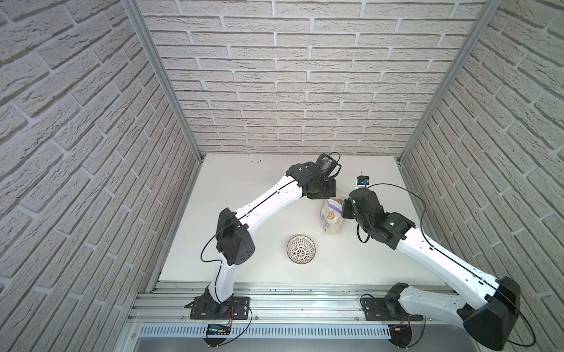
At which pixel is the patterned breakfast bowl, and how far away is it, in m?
(301, 249), 0.879 m
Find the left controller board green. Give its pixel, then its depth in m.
(213, 329), 0.733 m
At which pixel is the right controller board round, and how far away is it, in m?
(401, 335), 0.703 m
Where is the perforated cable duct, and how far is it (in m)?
(197, 331), 0.712 m
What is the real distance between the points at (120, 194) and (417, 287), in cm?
96.6
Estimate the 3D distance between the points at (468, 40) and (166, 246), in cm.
146.2
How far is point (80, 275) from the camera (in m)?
0.558
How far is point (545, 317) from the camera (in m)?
0.559
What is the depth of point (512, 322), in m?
0.428
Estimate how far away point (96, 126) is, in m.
0.592
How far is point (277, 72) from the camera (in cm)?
88.6
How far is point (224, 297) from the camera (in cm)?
63.1
